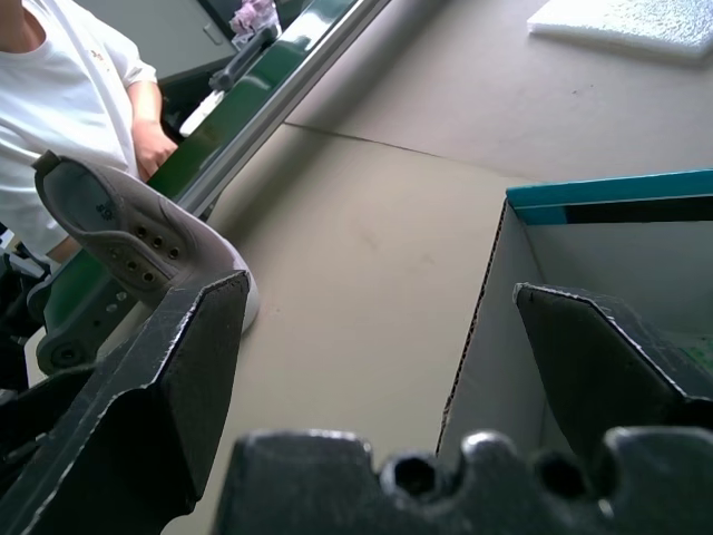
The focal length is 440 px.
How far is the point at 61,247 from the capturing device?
0.652 m

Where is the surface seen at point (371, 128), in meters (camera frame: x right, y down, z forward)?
(0.019, -0.133, 0.423)

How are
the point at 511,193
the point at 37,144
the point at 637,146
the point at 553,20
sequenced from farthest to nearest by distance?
the point at 37,144
the point at 553,20
the point at 637,146
the point at 511,193

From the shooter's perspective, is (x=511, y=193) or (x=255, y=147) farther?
(x=255, y=147)

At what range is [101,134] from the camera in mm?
743

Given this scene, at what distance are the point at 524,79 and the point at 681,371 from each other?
13.24 inches

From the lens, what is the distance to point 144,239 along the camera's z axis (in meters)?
0.308

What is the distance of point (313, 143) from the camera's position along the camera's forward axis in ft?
1.523

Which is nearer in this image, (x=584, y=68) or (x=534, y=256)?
(x=534, y=256)

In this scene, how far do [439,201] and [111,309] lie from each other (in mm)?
270

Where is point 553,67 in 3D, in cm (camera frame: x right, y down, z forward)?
(15.4, -15.2, 33.4)

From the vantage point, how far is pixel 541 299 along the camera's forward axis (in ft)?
0.307

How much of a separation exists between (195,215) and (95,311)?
11.0 cm

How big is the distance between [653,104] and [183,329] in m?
0.308

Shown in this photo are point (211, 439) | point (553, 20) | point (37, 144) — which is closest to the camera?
point (211, 439)

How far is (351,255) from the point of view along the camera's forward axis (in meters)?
0.337

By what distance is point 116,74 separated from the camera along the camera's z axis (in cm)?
81.4

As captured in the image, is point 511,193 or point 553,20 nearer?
point 511,193

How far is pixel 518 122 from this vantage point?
0.321m

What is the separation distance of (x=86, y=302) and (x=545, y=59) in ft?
1.346

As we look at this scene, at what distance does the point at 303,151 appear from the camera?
0.465 m

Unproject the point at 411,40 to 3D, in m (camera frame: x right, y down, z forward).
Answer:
(0.065, -0.246, 0.476)

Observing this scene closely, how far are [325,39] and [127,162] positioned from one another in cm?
53.4
